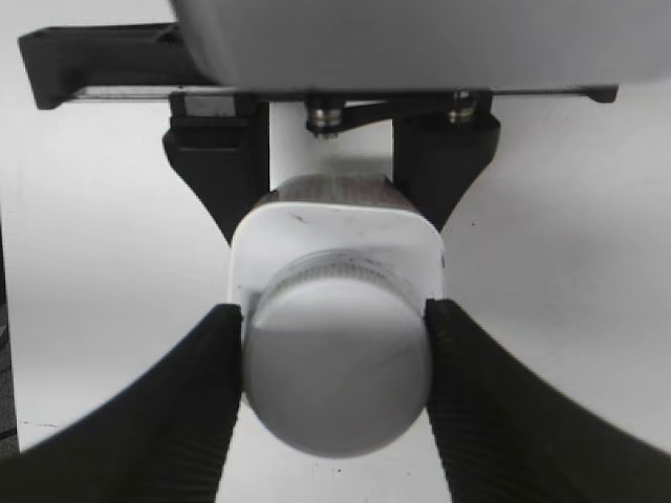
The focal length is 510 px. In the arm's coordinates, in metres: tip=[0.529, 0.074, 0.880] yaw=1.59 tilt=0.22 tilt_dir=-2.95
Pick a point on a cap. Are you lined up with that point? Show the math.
Cap: at (336, 357)
Where the gripper would land: (332, 340)
Gap right in the image ≈ 0.000 m
Gap up in the image ≈ 0.004 m
Image right, in the arm's axes = (cos(yaw), sin(yaw)) = (cos(1.59), sin(1.59)) = (-0.019, 1.000)
Image up, in the arm's axes = (-sin(yaw), cos(yaw)) = (-1.000, -0.019)
Move = gap right × image right + gap up × image up = 0.000 × (-0.019, 1.000) + 0.004 × (-1.000, -0.019) = (-0.004, 0.000) m
New position = tip + move = (0.529, 0.074) + (-0.004, 0.000) = (0.525, 0.074) m
Distance to move = √((-0.004)² + 0.000²) = 0.004 m
Lined up (within 0.02 m)? 0.004 < 0.02, so yes
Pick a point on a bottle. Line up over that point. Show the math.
Bottle: at (336, 234)
Where the gripper would land: (332, 340)
Gap right in the image ≈ 0.000 m
Gap up in the image ≈ 0.023 m
Image right, in the arm's axes = (cos(yaw), sin(yaw)) = (cos(1.59), sin(1.59)) = (-0.019, 1.000)
Image up, in the arm's axes = (-sin(yaw), cos(yaw)) = (-1.000, -0.019)
Move = gap right × image right + gap up × image up = 0.000 × (-0.019, 1.000) + 0.023 × (-1.000, -0.019) = (-0.023, 0.000) m
New position = tip + move = (0.529, 0.074) + (-0.023, 0.000) = (0.506, 0.074) m
Distance to move = √((-0.023)² + 0.000²) = 0.023 m
Lined up before the move (within 0.02 m)? 0.023 ≥ 0.02, so no
